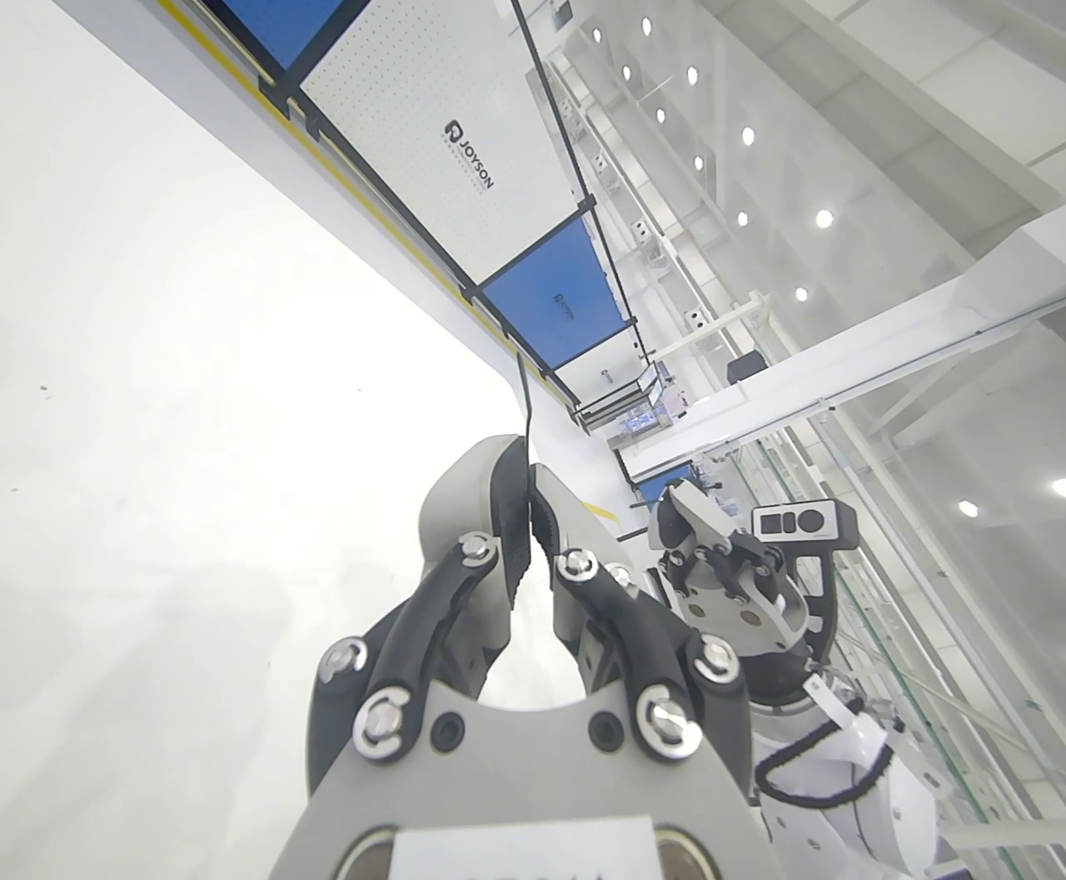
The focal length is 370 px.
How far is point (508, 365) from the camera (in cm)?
286.7
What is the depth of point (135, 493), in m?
0.176
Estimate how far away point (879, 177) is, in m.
3.479
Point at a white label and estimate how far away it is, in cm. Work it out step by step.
Position in the image: (586, 847)
Opposite edges: (393, 848), (656, 848)
Size in the image = 656 - 393 = 263 px
Real size ~ 3.8 cm
Depth = focal length * real size / size in the image = 370 * 3.8 / 263 = 5.3 cm
